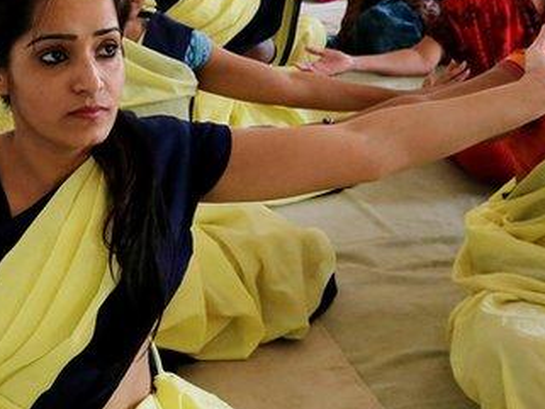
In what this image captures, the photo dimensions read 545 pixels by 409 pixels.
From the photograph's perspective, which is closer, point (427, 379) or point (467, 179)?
point (427, 379)

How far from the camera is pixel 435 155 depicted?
1.47 meters

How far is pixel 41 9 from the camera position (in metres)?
1.21

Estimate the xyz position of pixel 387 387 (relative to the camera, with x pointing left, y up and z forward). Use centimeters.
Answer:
(-23, -38, 219)

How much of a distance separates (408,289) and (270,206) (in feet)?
2.01

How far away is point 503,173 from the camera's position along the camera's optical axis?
3193 mm

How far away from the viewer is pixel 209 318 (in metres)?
2.22

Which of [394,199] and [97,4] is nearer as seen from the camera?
[97,4]

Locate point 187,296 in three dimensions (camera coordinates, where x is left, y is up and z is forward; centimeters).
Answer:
(18, -19, 212)

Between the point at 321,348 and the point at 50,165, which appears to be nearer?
the point at 50,165

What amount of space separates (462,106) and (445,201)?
1688 mm

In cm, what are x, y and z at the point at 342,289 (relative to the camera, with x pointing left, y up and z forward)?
(-17, -21, 259)

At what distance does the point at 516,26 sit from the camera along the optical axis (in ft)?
10.5

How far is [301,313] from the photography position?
231 centimetres

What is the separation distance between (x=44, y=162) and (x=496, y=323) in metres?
1.00

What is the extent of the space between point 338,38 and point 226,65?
239cm

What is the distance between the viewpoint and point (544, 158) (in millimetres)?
2064

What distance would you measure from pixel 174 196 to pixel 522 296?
36.0 inches

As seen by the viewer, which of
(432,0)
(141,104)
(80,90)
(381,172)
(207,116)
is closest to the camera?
(80,90)

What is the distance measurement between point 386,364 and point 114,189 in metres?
1.14

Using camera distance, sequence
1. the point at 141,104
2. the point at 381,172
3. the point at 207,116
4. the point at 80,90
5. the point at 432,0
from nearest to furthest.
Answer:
the point at 80,90
the point at 381,172
the point at 141,104
the point at 207,116
the point at 432,0

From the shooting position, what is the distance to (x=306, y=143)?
1409mm

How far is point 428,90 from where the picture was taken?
1956 millimetres
